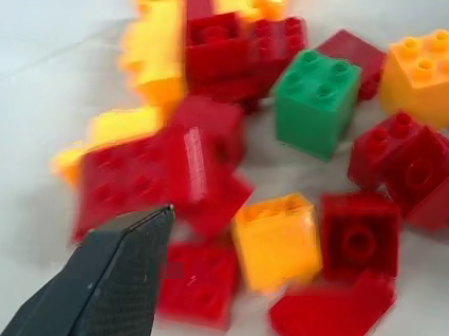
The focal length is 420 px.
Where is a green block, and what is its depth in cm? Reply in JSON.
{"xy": [316, 98], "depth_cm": 18.0}
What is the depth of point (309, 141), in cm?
20.0
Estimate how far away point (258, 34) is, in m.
0.21
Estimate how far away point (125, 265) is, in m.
0.07
